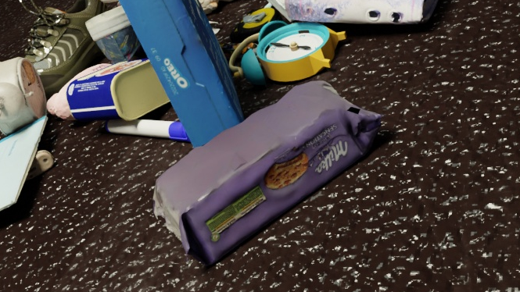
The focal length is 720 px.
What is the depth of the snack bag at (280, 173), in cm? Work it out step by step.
Edge pixels: (185, 250), (378, 113)
Actual span ≈ 20.8 cm
Apparent span = √((378 - 185)² + (250 - 113)²) = 237 px
Depth = focal length · actual span / apparent span = 720 · 20.8 / 237 = 63.2 cm
